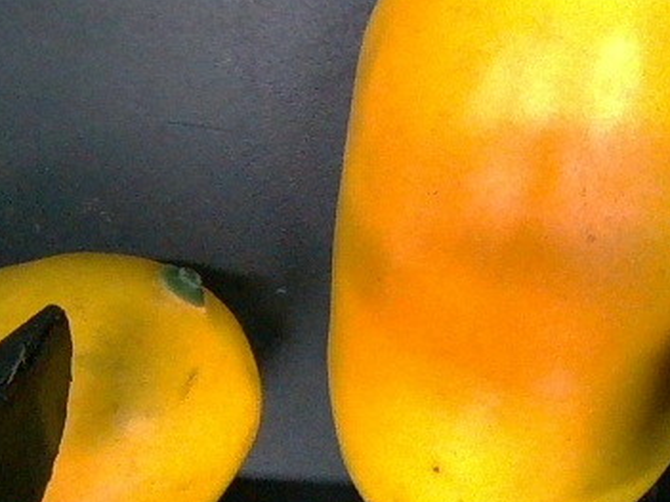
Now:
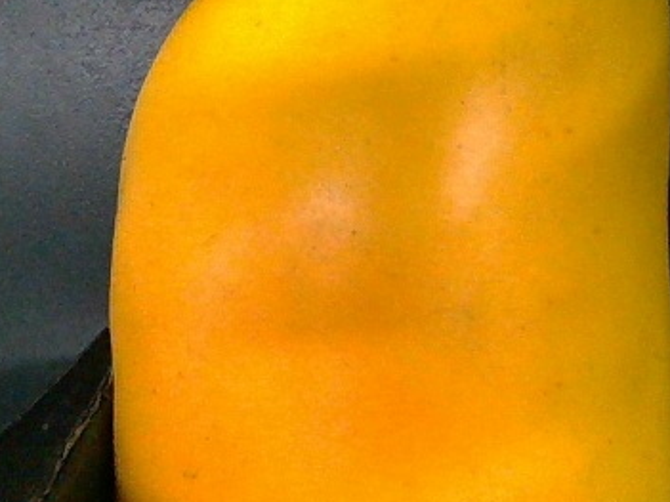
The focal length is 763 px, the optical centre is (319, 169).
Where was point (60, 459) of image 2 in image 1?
on the gripper
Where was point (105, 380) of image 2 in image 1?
on the gripper
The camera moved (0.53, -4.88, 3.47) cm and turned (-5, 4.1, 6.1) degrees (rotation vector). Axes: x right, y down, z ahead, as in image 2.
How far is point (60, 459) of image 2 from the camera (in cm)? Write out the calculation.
Match in image 1: it moves with the camera, so can't triangulate
Depth by eye: about 7.2 cm
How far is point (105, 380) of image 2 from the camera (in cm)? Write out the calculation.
Match in image 1: it moves with the camera, so can't triangulate
Depth by eye: about 8.3 cm
